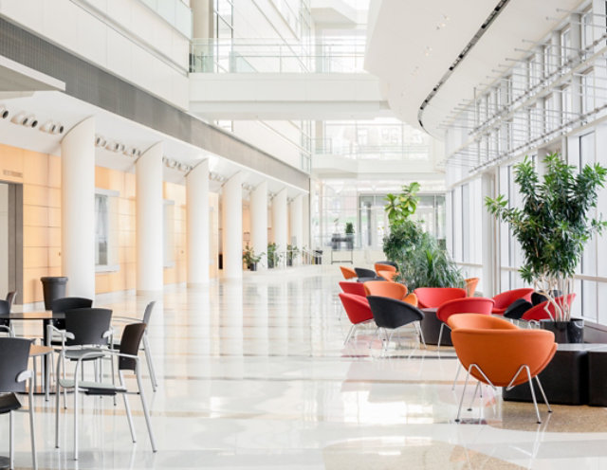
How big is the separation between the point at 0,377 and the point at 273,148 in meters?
27.1

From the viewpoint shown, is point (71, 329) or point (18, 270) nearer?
point (71, 329)

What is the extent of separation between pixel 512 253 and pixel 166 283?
1205 cm

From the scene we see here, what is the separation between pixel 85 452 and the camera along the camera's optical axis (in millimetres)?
4938

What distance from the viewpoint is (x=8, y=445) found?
5062 millimetres

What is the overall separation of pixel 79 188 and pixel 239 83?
17.6ft

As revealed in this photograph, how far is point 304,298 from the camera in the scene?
18344 mm

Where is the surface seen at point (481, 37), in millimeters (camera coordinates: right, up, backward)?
(2664, 2962, -11805)

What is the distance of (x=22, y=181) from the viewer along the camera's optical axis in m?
15.4

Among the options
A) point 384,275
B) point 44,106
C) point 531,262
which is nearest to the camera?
point 531,262

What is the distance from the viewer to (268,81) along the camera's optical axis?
1895 cm

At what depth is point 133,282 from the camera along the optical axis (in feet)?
68.0

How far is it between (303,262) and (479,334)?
3522 cm

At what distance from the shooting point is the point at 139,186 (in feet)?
62.6

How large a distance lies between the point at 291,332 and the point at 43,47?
617 centimetres

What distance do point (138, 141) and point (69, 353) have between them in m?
12.4

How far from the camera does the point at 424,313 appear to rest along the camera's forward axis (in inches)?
400

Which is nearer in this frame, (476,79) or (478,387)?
(478,387)

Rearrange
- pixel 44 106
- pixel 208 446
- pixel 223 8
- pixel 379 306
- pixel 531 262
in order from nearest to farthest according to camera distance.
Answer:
pixel 208 446 → pixel 531 262 → pixel 379 306 → pixel 44 106 → pixel 223 8

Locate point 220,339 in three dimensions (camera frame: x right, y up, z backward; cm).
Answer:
(-111, -141, -1059)

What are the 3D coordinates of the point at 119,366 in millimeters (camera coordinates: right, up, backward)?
(-1344, -962, -5773)

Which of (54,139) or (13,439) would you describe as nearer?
(13,439)

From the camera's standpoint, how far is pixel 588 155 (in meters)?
9.89
